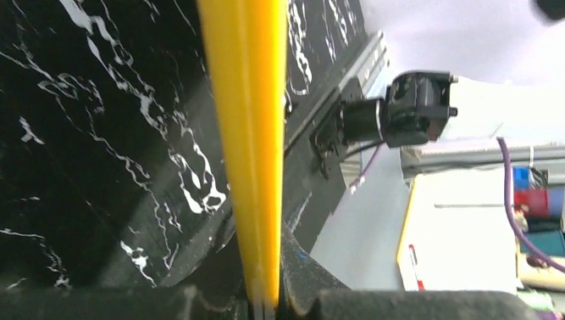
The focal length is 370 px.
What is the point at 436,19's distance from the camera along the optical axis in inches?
27.30

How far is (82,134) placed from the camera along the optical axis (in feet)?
0.72

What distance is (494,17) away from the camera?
0.66 m

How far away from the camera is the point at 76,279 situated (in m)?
0.21

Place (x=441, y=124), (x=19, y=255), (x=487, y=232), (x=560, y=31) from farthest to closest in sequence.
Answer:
(x=487, y=232)
(x=560, y=31)
(x=441, y=124)
(x=19, y=255)

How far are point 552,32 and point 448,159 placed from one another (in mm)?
288

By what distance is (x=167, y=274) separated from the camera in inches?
10.50

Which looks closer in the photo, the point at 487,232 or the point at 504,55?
the point at 504,55

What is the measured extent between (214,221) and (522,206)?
345.6 centimetres

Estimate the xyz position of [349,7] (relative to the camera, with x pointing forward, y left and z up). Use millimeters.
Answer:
(629, -111, 255)

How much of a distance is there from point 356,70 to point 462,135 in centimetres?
22.5

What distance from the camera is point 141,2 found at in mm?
265

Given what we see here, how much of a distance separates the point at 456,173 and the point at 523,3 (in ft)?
1.13

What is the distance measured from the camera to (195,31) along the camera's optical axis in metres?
0.31

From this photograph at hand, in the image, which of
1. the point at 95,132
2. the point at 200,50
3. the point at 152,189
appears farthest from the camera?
the point at 200,50

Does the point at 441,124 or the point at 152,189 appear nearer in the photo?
the point at 152,189

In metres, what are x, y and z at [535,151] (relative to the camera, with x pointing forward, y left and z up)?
(0.719, -0.489, 0.016)

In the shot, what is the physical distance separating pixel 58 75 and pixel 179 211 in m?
0.12

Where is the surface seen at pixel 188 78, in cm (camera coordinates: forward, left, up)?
(29.9, 7.7, 6.6)

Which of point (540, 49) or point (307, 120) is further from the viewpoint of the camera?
point (540, 49)

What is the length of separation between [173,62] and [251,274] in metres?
0.25

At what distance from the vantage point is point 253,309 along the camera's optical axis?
8.1 cm

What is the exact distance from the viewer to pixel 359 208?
0.61m
